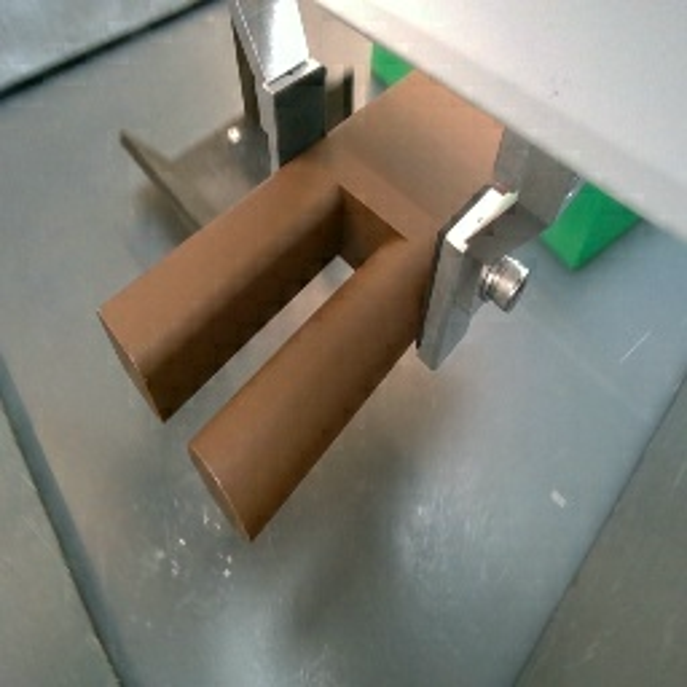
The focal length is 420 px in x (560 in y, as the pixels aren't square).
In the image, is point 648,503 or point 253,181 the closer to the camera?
point 648,503

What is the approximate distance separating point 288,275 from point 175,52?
0.355 metres

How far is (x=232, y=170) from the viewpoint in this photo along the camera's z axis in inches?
12.21

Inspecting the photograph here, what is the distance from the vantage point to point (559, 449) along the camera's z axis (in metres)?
0.216

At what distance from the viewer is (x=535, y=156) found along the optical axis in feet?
0.318

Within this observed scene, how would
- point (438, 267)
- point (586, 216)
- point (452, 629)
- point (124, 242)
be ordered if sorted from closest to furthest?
point (438, 267), point (452, 629), point (586, 216), point (124, 242)

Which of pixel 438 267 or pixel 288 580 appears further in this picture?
pixel 288 580

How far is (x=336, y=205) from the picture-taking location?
151mm

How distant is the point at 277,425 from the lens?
10.9cm

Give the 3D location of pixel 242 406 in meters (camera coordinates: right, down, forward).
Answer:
(-0.024, 0.012, 0.111)

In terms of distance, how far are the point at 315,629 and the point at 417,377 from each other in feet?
0.365

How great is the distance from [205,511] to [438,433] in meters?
0.122

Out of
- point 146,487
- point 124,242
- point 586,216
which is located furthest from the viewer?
point 124,242

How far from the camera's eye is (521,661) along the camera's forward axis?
17.4 cm

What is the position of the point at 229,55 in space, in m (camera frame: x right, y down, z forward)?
(-0.102, -0.211, 0.403)

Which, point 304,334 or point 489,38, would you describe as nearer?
point 489,38

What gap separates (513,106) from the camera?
0.219 ft

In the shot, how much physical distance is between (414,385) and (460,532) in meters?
0.064

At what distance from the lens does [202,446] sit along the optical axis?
105 mm

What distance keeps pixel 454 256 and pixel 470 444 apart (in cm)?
12.6

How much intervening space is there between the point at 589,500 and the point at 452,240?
15.2 centimetres

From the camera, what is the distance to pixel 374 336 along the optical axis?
12.6cm

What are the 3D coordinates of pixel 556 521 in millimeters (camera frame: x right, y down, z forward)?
(106, 63, 199)
